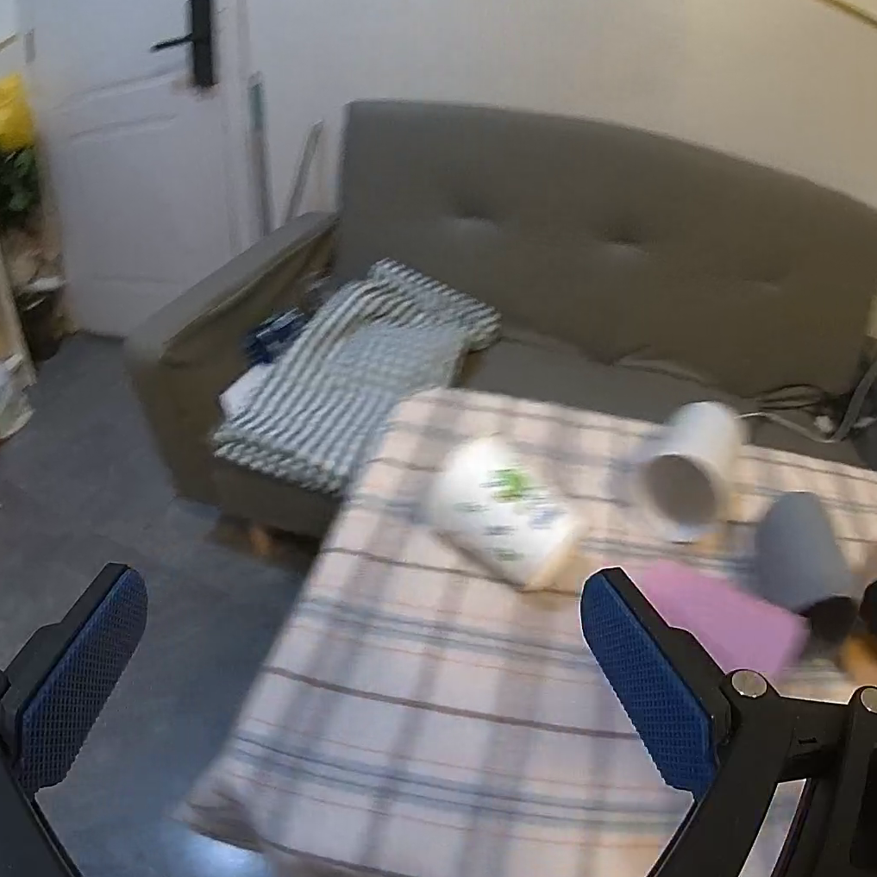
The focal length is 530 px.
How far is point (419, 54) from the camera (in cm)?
90.0
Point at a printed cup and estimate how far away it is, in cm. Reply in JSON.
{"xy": [504, 511], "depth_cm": 28.3}
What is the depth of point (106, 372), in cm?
153.9
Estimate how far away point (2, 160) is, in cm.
120.4
